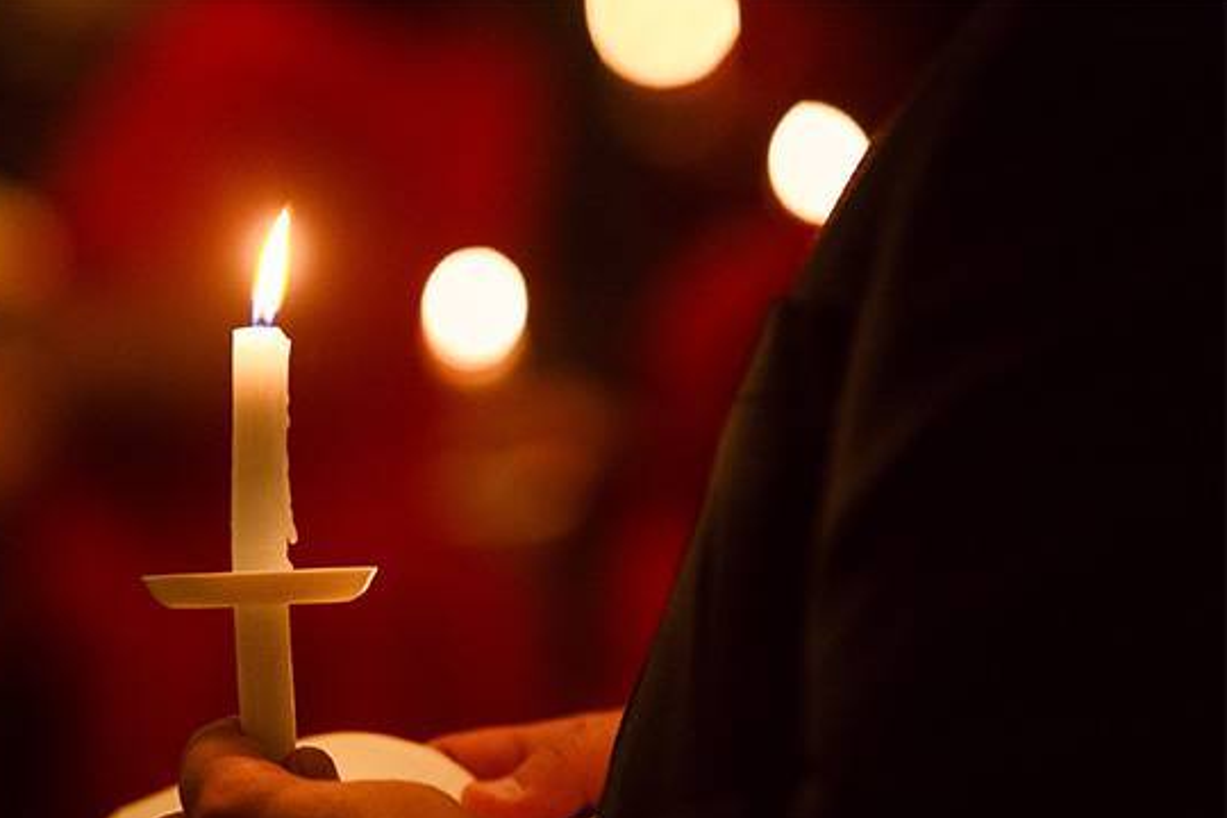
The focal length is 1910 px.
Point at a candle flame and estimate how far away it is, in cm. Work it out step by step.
Position in the image: (271, 273)
Endpoints: (262, 323), (285, 207)
Apparent span = √((285 − 262)² + (323 − 207)²) = 118 px
True span ≈ 4.0 cm
Distance from the camera = focal length × true span / apparent span = 1910 × 4.0 / 118 = 64.7 cm
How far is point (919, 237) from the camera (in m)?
0.51
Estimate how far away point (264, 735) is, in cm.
62.5
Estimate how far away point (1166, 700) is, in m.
0.48
